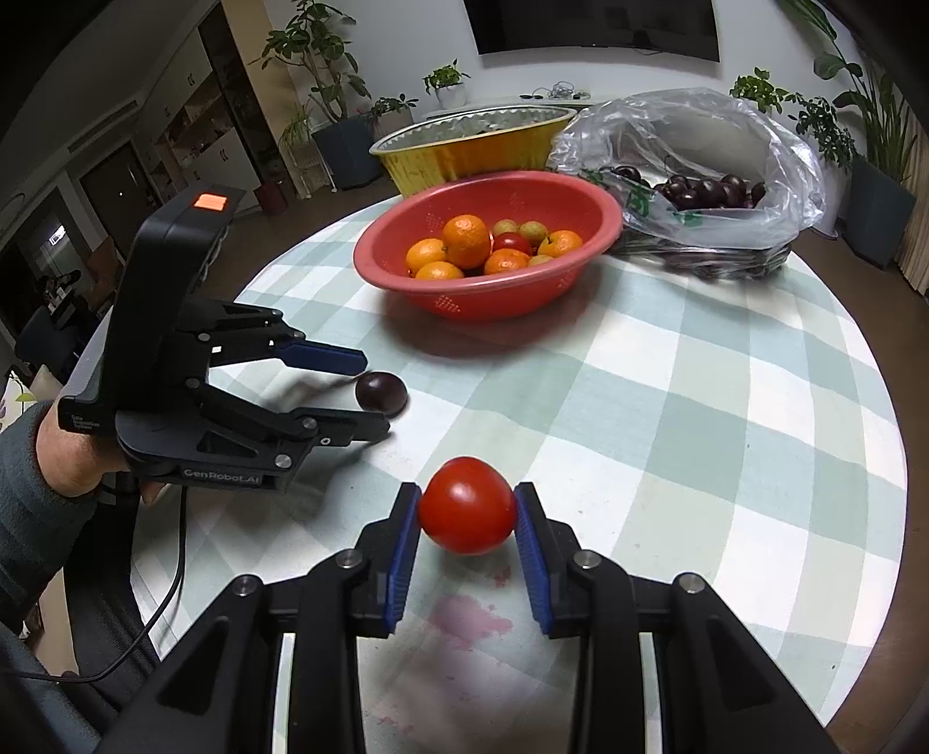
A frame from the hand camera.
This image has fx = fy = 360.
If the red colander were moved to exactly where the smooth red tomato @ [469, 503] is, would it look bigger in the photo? yes
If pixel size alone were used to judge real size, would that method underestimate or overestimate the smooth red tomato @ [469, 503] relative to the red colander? overestimate
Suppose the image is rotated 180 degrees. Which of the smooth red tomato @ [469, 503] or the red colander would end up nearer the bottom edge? the red colander
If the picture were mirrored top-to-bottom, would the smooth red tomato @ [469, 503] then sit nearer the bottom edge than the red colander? no
